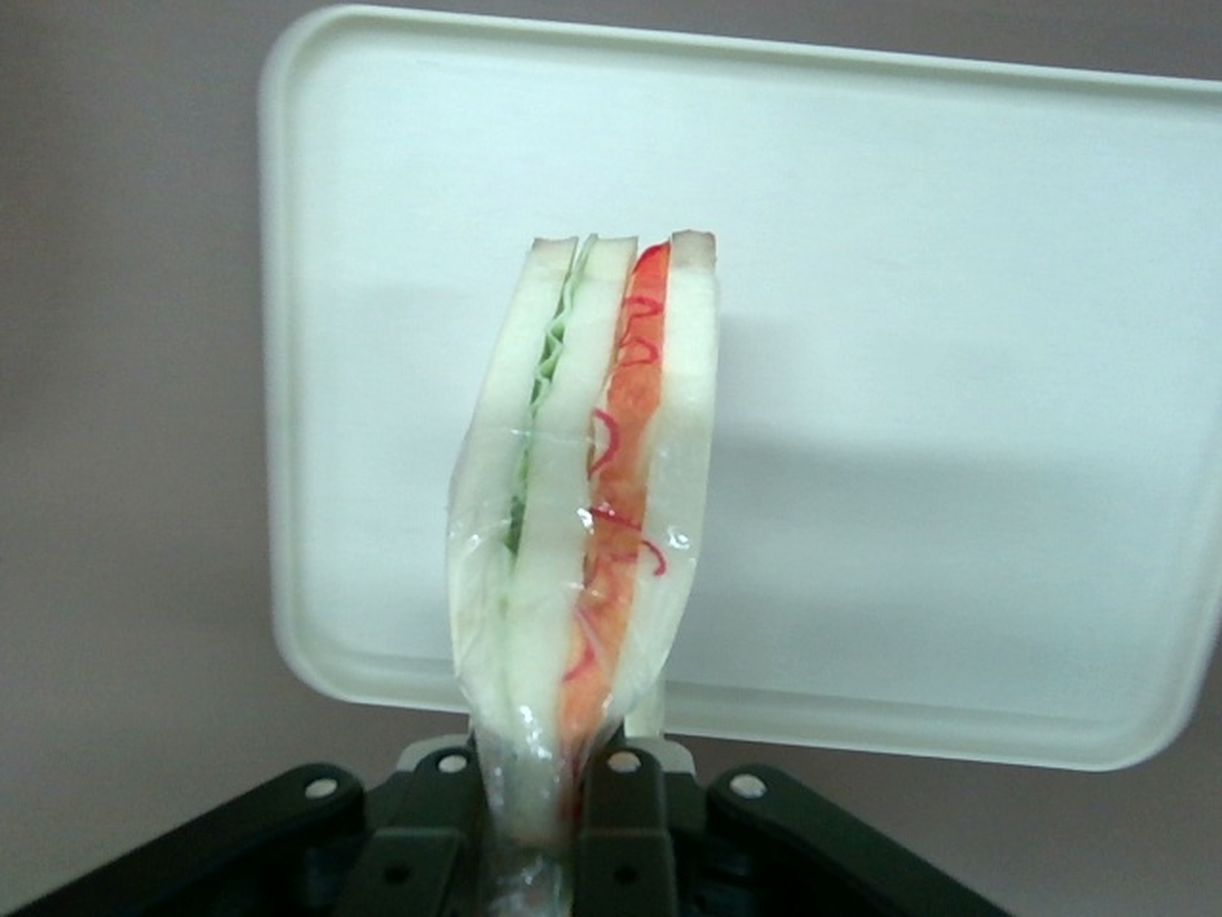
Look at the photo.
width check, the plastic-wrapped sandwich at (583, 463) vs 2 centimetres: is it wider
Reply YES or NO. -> YES
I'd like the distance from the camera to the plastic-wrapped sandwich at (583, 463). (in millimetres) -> about 134 millimetres
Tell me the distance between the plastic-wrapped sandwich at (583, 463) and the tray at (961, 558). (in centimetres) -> about 22 centimetres
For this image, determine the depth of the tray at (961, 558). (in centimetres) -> about 30 centimetres
